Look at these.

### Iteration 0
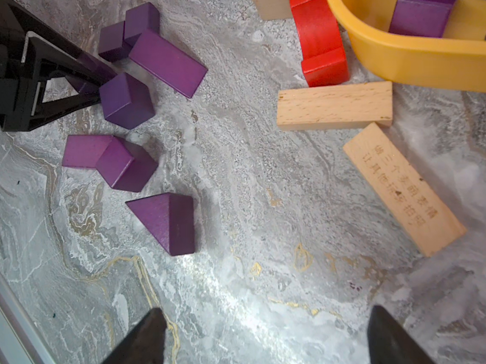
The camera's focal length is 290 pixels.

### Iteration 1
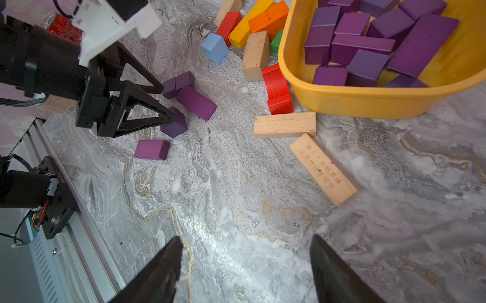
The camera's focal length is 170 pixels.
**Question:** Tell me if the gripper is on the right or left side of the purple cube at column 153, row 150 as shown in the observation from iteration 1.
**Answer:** right

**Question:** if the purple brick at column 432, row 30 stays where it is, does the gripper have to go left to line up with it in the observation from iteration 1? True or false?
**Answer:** false

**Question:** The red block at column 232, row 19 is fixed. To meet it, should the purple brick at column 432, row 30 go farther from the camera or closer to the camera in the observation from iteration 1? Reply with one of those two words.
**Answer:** farther

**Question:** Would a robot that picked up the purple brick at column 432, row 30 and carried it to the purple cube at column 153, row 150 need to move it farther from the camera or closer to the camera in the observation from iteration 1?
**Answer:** farther

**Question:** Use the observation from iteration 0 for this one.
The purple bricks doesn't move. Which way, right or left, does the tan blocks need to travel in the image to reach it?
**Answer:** left

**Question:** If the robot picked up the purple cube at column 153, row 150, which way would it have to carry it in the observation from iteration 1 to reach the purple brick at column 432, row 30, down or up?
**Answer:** up

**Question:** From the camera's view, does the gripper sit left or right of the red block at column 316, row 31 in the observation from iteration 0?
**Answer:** left

